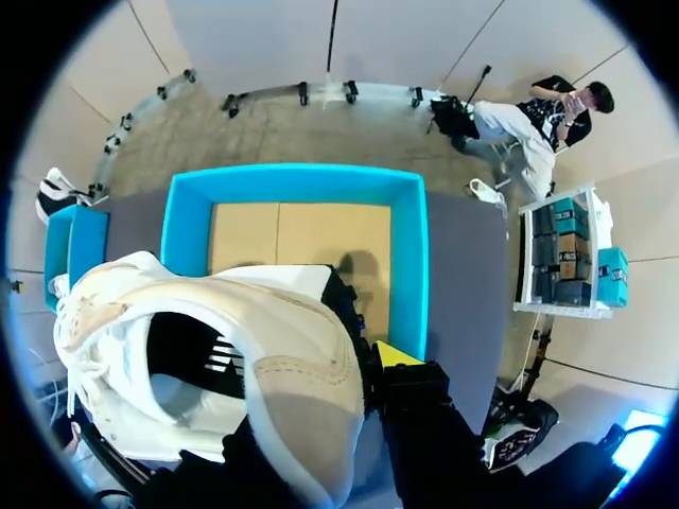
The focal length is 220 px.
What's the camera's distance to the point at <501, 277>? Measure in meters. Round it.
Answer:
0.5 meters
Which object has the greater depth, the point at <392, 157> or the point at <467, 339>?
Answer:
The point at <392, 157>
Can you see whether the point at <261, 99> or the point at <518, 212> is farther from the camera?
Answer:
The point at <518, 212>
